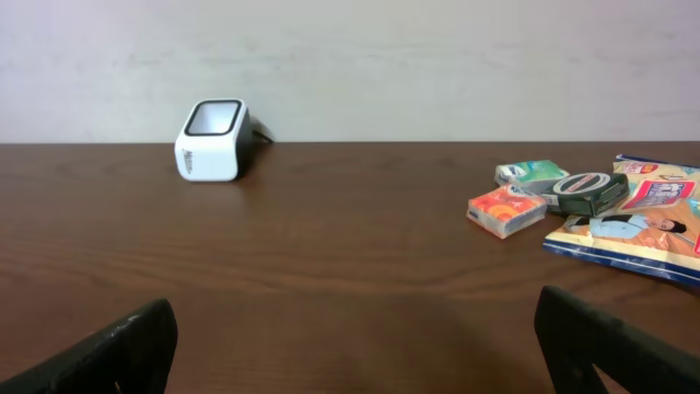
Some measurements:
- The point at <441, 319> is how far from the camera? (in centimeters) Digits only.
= 29.4
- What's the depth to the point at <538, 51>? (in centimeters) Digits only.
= 52.3
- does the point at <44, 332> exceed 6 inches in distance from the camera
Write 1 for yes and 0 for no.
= 1
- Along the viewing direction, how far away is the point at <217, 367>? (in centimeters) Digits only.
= 26.7
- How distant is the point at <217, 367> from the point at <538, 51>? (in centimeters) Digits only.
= 57.5
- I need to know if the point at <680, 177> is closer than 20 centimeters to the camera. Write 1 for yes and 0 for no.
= 0
